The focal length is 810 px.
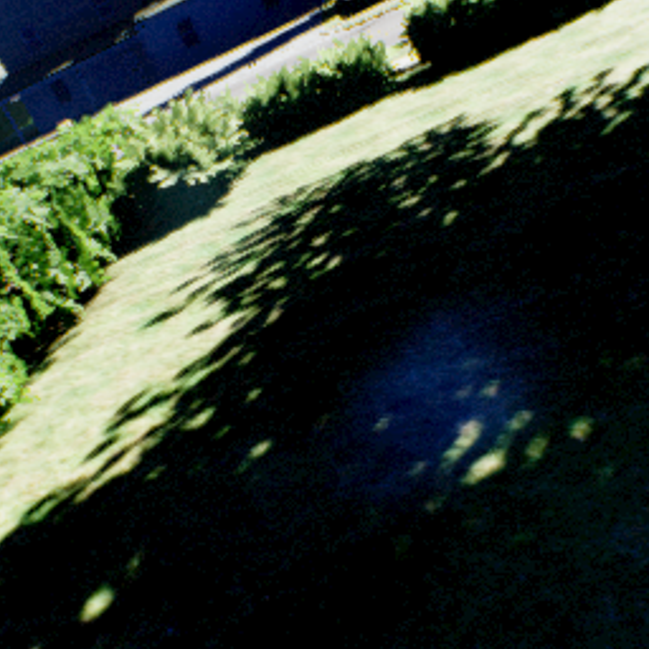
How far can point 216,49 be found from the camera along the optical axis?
45325 mm

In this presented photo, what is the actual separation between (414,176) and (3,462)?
5.76 metres

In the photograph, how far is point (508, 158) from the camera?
920 cm

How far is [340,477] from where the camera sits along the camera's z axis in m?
5.22

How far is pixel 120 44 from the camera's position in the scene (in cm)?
4511

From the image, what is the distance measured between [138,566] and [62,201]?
7564 mm

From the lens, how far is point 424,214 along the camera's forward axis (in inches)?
345

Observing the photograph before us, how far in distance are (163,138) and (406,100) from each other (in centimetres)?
430

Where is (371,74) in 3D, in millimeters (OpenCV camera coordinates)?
(883, -4794, 15323)

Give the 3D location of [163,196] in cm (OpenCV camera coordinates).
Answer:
(-268, -215, 1333)

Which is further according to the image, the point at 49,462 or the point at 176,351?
the point at 176,351

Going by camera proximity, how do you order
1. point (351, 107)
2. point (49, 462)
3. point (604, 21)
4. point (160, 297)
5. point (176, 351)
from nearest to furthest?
point (49, 462) → point (176, 351) → point (160, 297) → point (604, 21) → point (351, 107)

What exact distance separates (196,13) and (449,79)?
113 ft

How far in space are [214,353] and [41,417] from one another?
6.57 ft

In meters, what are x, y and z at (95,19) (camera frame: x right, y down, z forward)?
(-14.26, -19.00, 49.25)

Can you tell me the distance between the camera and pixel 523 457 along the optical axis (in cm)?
466

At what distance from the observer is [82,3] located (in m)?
48.9

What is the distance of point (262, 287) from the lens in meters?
8.91

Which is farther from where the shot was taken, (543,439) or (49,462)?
(49,462)

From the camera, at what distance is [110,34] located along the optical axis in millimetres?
47468

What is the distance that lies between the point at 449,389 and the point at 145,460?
2572mm

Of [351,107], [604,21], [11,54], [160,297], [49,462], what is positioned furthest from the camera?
[11,54]

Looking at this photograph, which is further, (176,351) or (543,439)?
(176,351)
